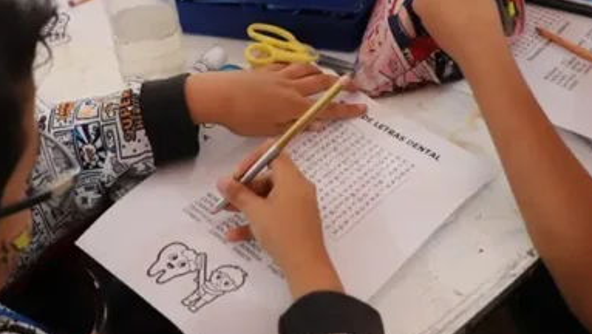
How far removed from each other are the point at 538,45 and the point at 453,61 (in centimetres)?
12

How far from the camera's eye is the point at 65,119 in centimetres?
91

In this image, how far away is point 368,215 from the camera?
806 millimetres

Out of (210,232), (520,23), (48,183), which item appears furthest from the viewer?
(520,23)

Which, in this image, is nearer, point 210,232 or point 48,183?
point 48,183

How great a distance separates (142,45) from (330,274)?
413 mm

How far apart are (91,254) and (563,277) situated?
0.42 m

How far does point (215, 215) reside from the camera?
0.82m

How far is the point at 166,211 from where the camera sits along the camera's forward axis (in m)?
0.83

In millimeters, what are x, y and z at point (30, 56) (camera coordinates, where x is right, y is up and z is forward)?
(-182, 77, 617)

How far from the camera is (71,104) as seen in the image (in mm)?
926

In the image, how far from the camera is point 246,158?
2.80 ft

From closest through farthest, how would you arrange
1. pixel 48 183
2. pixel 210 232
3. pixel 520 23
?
pixel 48 183, pixel 210 232, pixel 520 23

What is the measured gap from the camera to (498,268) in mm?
772

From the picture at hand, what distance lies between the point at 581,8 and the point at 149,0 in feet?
1.65

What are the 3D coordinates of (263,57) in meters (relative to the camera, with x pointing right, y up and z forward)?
(-0.04, 0.12, 0.97)

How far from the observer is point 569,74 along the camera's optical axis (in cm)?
92

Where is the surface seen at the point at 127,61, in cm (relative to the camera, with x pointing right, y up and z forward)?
(-19, 12, 101)

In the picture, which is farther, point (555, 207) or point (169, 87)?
point (169, 87)

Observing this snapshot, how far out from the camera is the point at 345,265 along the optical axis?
2.52 feet

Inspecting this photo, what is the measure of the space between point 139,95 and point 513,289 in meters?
0.42

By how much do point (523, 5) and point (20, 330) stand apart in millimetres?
634

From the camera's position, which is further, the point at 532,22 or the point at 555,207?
the point at 532,22
